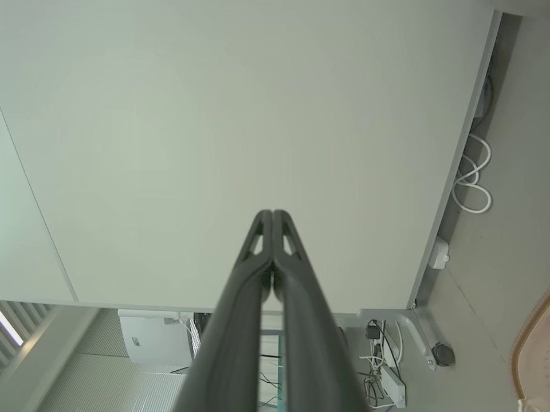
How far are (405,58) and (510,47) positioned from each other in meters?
0.253

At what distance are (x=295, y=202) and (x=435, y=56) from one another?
0.471 meters

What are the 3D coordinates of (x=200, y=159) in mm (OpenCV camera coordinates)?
(-195, -122, 730)

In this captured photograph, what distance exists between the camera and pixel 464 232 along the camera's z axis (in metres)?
0.779

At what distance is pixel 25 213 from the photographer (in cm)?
82.1

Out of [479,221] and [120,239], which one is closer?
[479,221]

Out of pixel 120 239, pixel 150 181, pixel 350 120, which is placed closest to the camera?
pixel 350 120

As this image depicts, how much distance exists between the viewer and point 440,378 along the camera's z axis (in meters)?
0.887

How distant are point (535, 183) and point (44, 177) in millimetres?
1195

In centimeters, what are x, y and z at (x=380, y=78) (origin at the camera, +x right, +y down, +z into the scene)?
(23.7, -28.9, 62.5)

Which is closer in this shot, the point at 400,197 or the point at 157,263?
the point at 400,197

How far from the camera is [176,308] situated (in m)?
1.000

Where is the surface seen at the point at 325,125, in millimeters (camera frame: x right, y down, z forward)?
(121, -196, 679)

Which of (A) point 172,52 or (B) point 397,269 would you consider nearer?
(A) point 172,52

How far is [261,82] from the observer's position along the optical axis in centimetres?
63.7

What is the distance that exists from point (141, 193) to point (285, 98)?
1.547 ft

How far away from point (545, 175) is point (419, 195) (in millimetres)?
273

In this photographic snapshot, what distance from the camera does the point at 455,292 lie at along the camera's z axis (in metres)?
0.820

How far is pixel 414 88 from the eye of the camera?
633 mm

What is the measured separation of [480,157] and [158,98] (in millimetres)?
822

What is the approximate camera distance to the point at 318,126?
680 mm

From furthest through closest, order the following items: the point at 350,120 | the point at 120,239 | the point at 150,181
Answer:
1. the point at 120,239
2. the point at 150,181
3. the point at 350,120

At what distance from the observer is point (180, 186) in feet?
2.523
